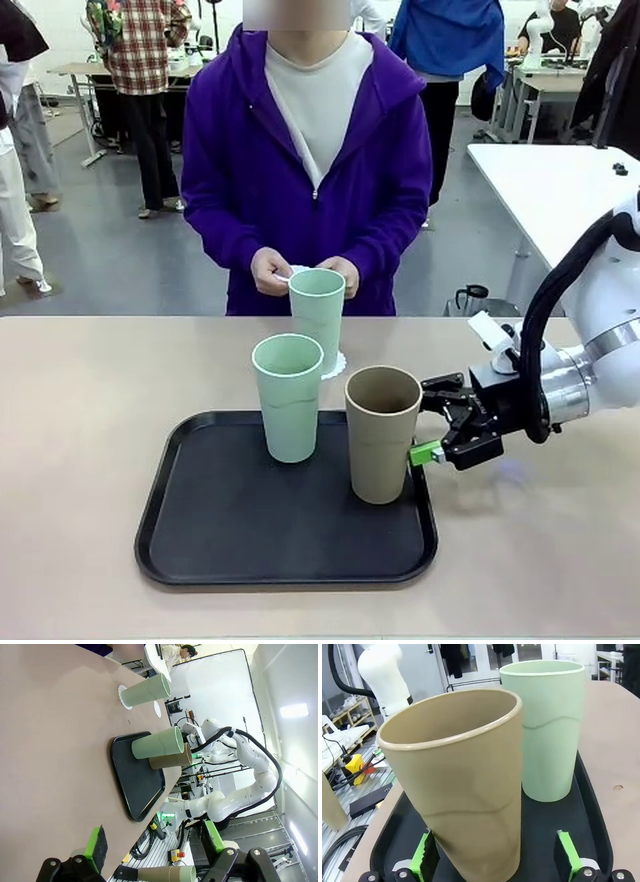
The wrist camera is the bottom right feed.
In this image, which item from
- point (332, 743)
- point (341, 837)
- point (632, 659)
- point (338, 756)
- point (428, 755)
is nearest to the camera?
point (428, 755)

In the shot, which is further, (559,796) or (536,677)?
(559,796)

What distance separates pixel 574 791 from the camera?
0.861ft

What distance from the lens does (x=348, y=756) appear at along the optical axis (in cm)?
63.8

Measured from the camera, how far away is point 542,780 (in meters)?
0.237

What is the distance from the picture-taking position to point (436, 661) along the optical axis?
3.709 m

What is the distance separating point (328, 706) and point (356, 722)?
2.173ft

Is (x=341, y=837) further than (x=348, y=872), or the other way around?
(x=341, y=837)

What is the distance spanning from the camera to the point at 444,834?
0.426 feet

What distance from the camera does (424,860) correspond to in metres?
0.110

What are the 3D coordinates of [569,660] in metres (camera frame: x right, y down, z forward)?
(1.566, -1.888, 3.423)

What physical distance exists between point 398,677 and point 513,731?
61.7 centimetres

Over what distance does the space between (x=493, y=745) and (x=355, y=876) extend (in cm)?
24.4

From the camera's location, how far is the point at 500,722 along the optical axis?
94 millimetres

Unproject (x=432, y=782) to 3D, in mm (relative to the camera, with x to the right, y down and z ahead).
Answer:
(-23, 9, 99)

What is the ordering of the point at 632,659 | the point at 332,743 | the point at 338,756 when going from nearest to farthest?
the point at 338,756 < the point at 332,743 < the point at 632,659

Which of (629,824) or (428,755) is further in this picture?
(629,824)

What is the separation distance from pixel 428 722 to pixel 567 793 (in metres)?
0.195

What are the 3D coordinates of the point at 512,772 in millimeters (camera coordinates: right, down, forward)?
(17, 5, 113)

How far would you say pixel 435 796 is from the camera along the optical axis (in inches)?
4.16

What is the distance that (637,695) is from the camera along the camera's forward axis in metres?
1.617

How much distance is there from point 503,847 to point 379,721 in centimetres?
423.9

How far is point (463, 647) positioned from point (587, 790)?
385.2 cm
